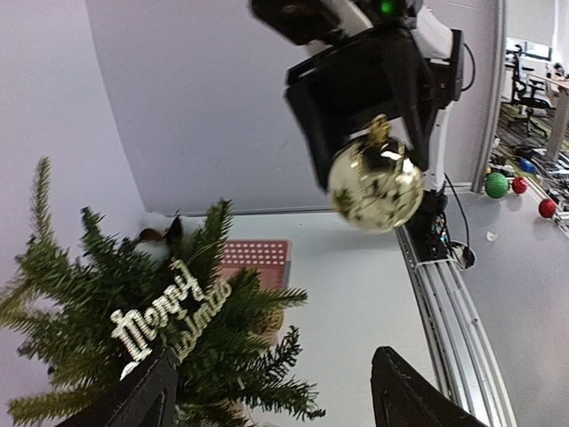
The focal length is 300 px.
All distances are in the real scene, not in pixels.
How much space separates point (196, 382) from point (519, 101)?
4.80m

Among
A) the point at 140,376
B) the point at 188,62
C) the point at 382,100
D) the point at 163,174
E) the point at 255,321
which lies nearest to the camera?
the point at 140,376

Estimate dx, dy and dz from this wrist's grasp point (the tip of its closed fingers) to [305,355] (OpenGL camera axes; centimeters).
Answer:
(5.1, -20.1, -38.9)

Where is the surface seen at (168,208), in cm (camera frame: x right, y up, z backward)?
(-33.6, 0.1, -90.5)

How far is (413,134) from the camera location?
154 mm

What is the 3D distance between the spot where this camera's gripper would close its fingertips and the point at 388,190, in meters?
0.10

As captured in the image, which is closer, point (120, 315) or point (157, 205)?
point (120, 315)

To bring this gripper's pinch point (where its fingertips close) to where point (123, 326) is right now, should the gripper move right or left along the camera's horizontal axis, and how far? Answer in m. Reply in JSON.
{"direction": "left", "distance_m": 0.095}

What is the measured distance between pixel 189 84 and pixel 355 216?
0.67 metres

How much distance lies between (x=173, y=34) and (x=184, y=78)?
0.12 meters

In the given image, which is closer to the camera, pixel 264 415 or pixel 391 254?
pixel 264 415

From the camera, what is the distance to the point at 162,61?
0.65 meters

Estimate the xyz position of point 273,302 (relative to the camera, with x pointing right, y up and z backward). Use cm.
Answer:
(-0.2, -7.9, -24.8)

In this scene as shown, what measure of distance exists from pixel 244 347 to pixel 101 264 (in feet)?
0.40

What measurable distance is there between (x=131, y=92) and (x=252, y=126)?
0.34 metres

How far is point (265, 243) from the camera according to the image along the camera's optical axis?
61.8 cm

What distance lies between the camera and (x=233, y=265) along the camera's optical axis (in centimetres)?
66.0

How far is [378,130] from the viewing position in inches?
5.95

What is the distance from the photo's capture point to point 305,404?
0.25m

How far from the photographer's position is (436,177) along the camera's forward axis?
543 mm

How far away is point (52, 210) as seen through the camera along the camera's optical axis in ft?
1.73

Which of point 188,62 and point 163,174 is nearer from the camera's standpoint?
point 188,62

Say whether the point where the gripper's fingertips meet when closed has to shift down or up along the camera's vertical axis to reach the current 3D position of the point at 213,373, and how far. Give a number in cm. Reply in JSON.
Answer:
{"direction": "down", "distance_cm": 6.6}

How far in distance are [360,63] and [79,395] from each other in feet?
0.95

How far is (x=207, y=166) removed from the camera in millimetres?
816

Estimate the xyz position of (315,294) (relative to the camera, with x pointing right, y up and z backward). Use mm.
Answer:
(79, -174, -595)

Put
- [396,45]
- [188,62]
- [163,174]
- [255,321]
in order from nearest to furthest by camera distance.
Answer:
[396,45], [255,321], [188,62], [163,174]
